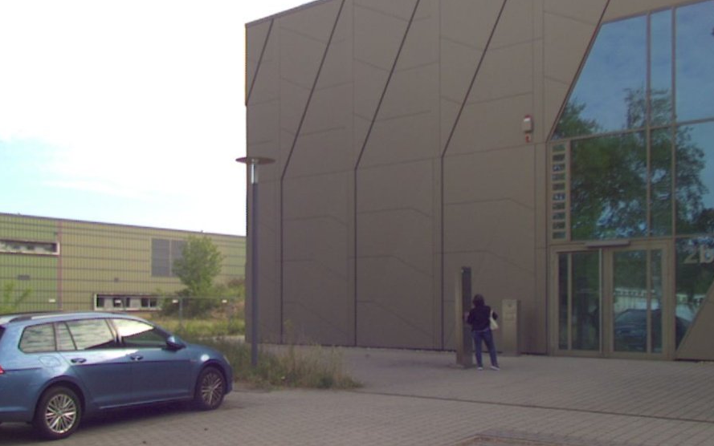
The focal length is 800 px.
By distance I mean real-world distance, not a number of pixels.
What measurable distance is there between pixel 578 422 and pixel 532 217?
986cm

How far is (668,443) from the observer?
8546 mm

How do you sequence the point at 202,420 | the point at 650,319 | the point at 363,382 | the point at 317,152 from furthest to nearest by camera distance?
the point at 317,152
the point at 650,319
the point at 363,382
the point at 202,420

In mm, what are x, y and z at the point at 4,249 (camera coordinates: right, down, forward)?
(-34276, 2342, 75020)

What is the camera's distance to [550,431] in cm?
934

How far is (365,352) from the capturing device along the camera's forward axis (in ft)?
70.7

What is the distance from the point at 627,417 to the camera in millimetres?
10311

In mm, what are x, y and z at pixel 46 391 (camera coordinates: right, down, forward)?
(-3628, 1897, 8937)

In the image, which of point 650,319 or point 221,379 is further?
point 650,319

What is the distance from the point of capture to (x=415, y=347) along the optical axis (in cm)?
2111

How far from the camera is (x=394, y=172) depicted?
21937 mm

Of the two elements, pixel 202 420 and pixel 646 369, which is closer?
pixel 202 420

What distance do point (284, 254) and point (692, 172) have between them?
27215mm

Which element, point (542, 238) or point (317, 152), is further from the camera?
point (317, 152)

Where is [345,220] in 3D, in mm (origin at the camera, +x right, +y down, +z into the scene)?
(-337, -36, 22715)

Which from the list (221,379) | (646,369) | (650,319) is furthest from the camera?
(650,319)

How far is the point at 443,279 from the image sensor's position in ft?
68.5

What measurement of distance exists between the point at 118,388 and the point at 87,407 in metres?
0.49

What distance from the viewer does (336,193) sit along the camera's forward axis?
75.7 ft

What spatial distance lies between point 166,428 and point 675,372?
1007 centimetres

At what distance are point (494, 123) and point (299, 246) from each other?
22.2ft

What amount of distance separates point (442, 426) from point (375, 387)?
14.3 ft

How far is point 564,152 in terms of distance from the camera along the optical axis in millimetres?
19359
